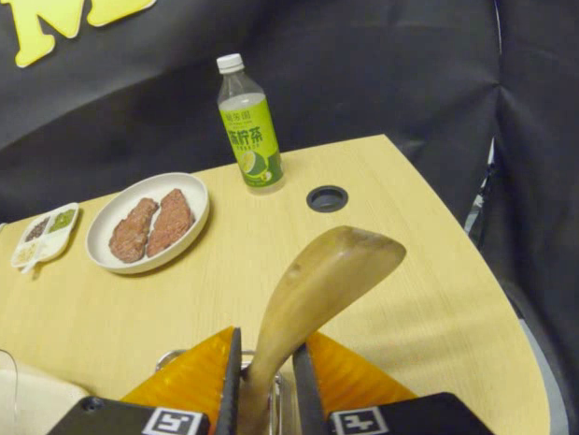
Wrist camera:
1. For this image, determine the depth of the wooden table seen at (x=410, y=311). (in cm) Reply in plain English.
The camera sees the wooden table seen at (x=410, y=311) at a depth of 25.1 cm.
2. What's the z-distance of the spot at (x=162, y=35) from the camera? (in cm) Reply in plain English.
The spot at (x=162, y=35) lies at roughly 42.9 cm from the camera.
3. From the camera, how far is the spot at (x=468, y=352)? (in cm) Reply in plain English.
Judging by eye, the spot at (x=468, y=352) is 20.1 cm from the camera.
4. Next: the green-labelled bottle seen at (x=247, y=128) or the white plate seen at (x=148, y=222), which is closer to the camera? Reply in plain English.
Between the white plate seen at (x=148, y=222) and the green-labelled bottle seen at (x=247, y=128), the nearer to the camera turns out to be the green-labelled bottle.
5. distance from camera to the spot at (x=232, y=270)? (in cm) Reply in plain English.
The range from the camera to the spot at (x=232, y=270) is 33.1 cm.
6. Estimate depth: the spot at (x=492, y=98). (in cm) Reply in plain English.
In camera coordinates, the spot at (x=492, y=98) has a depth of 56.7 cm.
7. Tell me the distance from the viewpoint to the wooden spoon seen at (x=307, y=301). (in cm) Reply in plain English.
The range from the camera to the wooden spoon seen at (x=307, y=301) is 9.8 cm.
